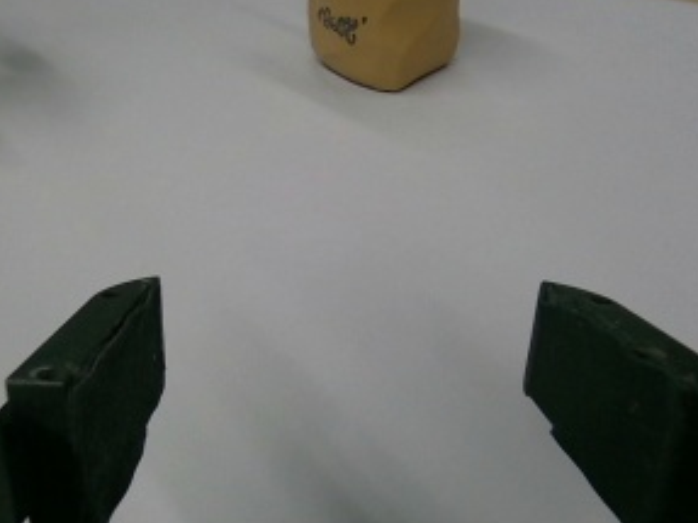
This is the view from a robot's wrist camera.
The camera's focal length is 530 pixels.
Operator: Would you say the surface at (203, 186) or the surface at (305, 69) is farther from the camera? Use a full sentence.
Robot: Between the surface at (305, 69) and the surface at (203, 186), the one that lies farther from the camera is the surface at (305, 69).
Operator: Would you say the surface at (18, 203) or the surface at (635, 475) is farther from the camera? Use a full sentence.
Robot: Between the surface at (635, 475) and the surface at (18, 203), the one that lies farther from the camera is the surface at (18, 203).
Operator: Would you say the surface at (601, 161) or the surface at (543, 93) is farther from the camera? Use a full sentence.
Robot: Between the surface at (543, 93) and the surface at (601, 161), the one that lies farther from the camera is the surface at (543, 93).
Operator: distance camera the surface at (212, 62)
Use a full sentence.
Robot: From where the picture was taken, the surface at (212, 62) is about 33.2cm away.
